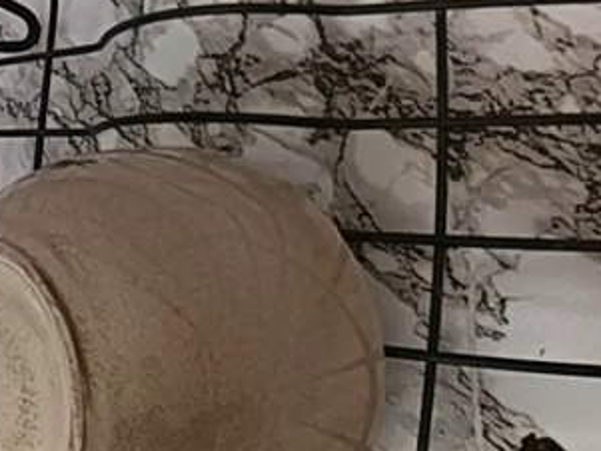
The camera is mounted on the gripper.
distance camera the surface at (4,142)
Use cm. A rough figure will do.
About 25 cm.

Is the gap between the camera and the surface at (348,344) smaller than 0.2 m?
Yes.

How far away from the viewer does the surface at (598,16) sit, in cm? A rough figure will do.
About 16 cm.

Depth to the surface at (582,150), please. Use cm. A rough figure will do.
About 16 cm.

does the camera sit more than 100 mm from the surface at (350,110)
Yes.

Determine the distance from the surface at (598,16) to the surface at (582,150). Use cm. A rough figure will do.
About 3 cm.

